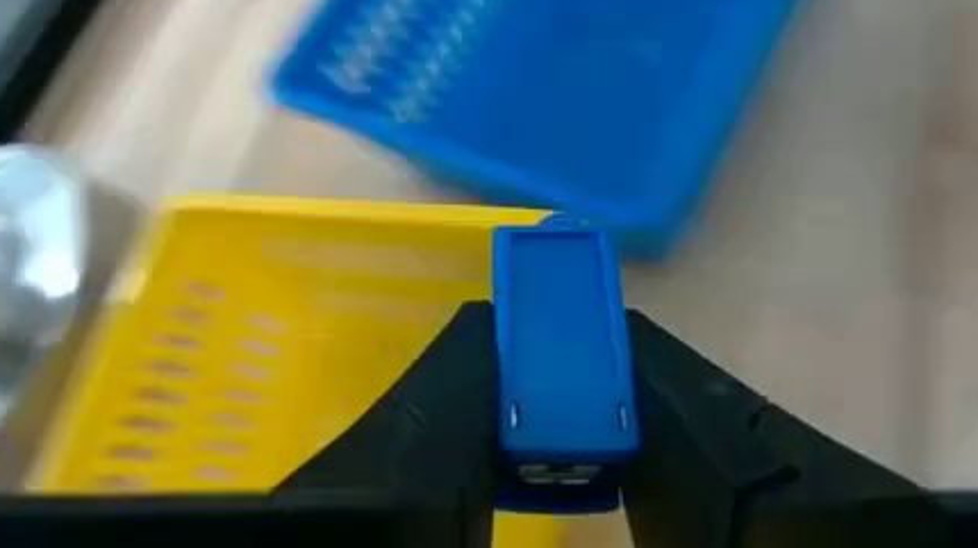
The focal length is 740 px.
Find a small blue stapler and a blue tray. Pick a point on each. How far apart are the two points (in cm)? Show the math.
Small blue stapler: at (562, 342), depth ≈ 8.8 cm
Blue tray: at (594, 1), depth ≈ 23.8 cm
Offset in the image plane ≈ 8.8 cm
Depth offset = 23.8 − 8.8 = 15.0 cm
Straight-line distance = √(offset in the image plane² + depth offset²) = √(8.8² + 15.0²) = 17.4 cm
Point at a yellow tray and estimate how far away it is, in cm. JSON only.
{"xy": [276, 342], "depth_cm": 20.5}
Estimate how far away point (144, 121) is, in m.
0.296
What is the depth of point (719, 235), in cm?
19.3
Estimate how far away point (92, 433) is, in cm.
16.6
